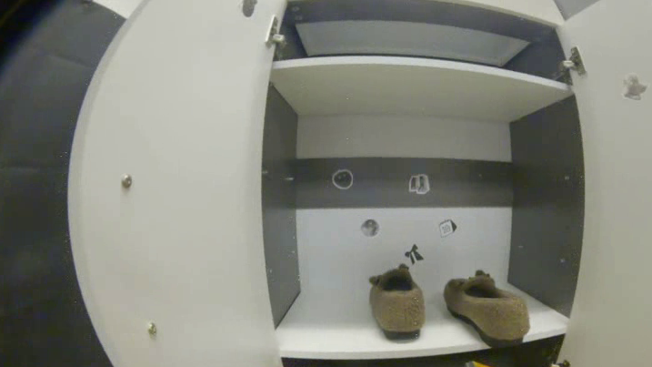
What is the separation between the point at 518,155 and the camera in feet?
1.768

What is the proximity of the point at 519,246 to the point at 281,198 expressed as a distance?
0.515 metres

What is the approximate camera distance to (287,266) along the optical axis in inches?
21.42

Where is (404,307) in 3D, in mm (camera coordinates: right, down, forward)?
(107, 199, 367)

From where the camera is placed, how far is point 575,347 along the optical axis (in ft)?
0.780

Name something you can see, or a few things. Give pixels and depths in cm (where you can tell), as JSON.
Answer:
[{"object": "white shelf", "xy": [346, 339], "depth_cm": 39.3}, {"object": "cabinet doors", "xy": [182, 169]}, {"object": "inner side walls", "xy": [544, 197], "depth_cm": 43.6}]

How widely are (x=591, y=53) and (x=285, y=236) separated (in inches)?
24.90

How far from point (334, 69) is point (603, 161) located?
405 mm

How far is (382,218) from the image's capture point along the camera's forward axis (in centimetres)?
61.4

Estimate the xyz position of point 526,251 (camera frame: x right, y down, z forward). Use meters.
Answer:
(0.420, 0.153, 0.491)

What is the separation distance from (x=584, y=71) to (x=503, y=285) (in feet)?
1.846

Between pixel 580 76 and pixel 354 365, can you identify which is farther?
pixel 354 365

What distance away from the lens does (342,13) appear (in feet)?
1.495

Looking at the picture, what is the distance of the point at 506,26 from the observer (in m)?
0.397

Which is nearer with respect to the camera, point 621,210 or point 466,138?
point 621,210

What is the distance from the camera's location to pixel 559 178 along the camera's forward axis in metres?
0.386

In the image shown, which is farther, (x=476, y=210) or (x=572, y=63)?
(x=476, y=210)

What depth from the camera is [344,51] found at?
61.6 cm
